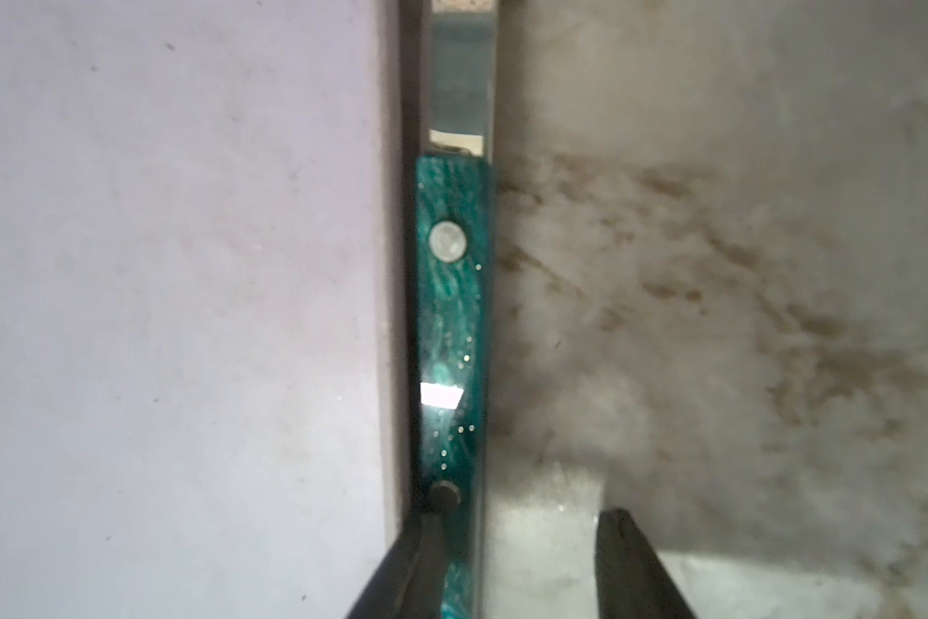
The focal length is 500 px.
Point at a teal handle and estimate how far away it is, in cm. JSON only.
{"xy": [454, 178], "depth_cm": 7.8}
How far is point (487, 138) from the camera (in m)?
0.08
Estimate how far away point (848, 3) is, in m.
0.07
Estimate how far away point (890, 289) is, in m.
0.08
